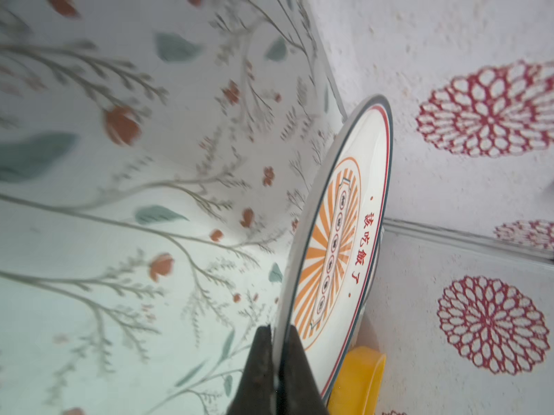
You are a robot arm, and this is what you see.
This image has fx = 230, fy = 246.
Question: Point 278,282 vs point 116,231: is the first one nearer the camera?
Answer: No

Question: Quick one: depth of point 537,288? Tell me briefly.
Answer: Estimated at 566 millimetres.

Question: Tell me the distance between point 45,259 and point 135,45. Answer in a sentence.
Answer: I get 97 millimetres.

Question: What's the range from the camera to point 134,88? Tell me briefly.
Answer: Looks like 111 millimetres.

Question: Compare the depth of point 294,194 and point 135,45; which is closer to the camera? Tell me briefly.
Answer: Should be point 135,45.

